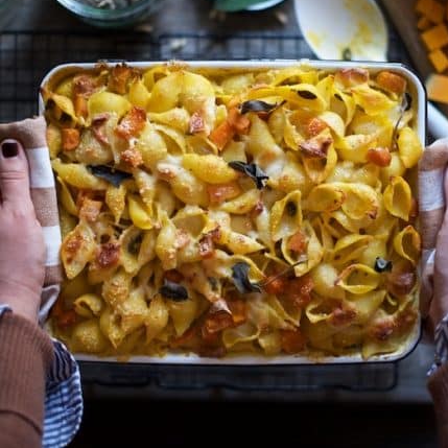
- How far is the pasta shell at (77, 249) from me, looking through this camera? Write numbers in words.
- Ninety-five centimetres
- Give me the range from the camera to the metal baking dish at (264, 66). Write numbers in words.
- Ninety-nine centimetres
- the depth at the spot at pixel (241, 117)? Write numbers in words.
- Ninety-six centimetres
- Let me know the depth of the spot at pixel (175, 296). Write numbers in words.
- Ninety-six centimetres
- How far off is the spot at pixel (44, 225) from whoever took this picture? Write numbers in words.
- Ninety-six centimetres
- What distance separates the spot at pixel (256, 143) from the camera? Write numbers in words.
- Ninety-six centimetres
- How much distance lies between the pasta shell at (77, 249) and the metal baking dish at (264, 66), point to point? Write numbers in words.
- Twenty centimetres
